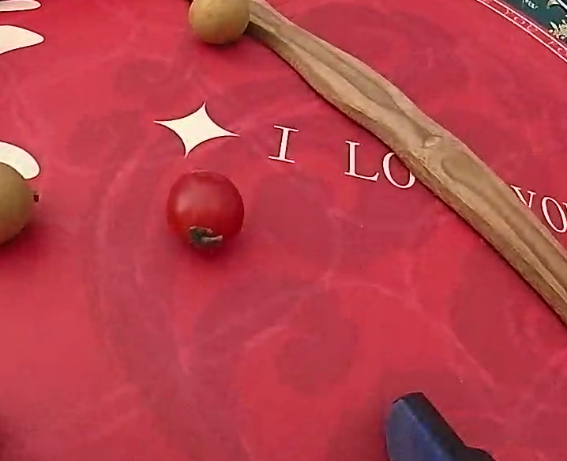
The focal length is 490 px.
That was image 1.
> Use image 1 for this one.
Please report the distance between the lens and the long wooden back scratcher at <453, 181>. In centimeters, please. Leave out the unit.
16.7
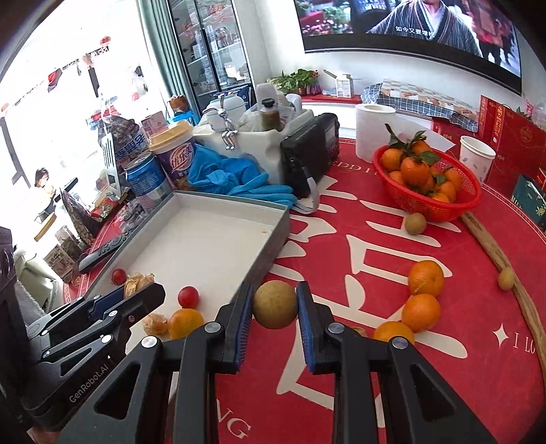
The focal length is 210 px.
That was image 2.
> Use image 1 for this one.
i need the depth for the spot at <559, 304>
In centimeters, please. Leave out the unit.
14.7
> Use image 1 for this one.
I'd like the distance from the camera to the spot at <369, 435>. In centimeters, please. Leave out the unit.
11.6
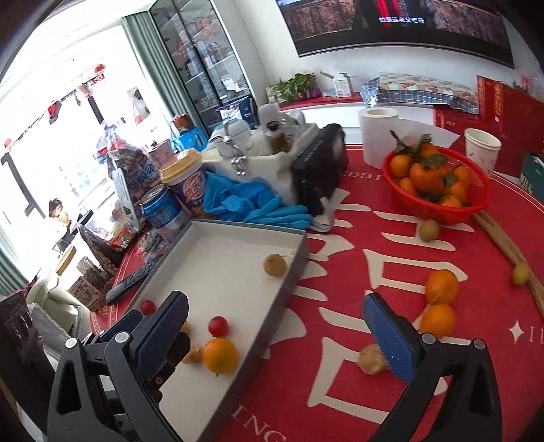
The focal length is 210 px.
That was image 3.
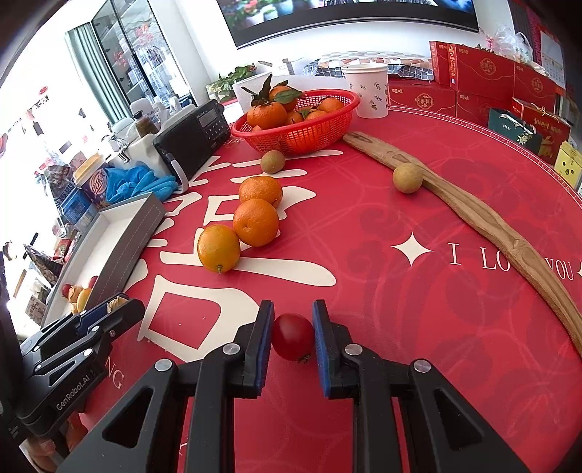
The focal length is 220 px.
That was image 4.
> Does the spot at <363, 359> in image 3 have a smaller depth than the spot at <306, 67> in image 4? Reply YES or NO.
YES
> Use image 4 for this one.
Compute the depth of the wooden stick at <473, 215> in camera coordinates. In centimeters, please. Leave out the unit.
12.9
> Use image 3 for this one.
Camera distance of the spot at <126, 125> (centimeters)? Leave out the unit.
251.3
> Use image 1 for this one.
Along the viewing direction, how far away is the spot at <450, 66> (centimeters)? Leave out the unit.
23.7
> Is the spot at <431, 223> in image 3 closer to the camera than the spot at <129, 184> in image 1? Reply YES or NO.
NO
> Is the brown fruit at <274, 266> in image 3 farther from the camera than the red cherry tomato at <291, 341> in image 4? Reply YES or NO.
YES
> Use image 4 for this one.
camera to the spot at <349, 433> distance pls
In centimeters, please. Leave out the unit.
8.3
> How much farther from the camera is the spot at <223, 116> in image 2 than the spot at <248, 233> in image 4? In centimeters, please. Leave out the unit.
9.5
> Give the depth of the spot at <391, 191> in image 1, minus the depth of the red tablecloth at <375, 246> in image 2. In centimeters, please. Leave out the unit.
-4.7
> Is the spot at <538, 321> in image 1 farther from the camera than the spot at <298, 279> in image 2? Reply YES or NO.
NO
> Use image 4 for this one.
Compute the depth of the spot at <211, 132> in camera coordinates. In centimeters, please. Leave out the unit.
33.6
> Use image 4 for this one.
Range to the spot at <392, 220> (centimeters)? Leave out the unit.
15.9
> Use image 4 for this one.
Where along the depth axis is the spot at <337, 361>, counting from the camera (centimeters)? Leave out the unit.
7.2
